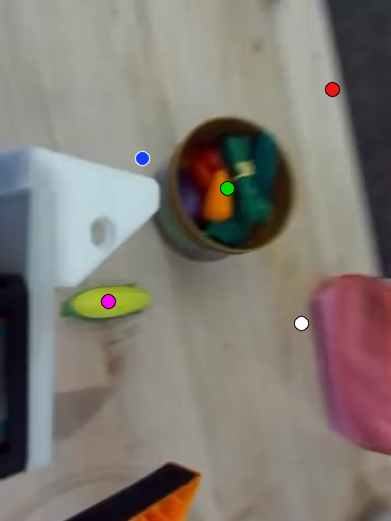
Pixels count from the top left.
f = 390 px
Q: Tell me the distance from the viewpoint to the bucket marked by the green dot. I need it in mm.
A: 455
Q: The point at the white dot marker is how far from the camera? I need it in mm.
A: 590
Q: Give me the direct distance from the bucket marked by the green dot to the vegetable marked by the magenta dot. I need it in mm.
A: 185
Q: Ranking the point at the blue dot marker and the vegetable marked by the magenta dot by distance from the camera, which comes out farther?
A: point at the blue dot marker
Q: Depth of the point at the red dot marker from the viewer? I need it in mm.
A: 677
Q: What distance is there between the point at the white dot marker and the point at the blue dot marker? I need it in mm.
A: 328
